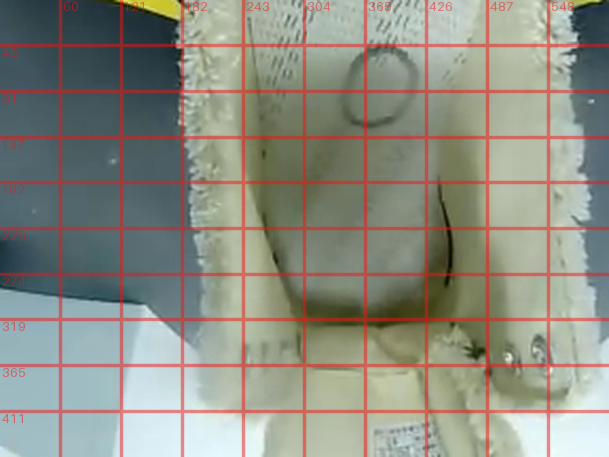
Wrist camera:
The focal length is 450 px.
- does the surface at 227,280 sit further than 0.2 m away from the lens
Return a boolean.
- false
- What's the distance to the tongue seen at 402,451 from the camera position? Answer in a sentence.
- I'd estimate 0.146 m.
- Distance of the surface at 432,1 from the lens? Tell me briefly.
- 0.099 m, roughly.
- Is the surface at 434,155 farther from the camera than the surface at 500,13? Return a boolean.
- true
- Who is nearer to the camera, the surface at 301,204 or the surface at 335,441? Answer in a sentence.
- That would be the surface at 335,441.
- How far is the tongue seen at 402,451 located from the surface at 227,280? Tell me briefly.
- About 0.103 m apart.
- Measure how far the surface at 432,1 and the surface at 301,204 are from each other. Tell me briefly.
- ~0.096 m
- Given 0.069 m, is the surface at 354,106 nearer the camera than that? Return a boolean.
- false
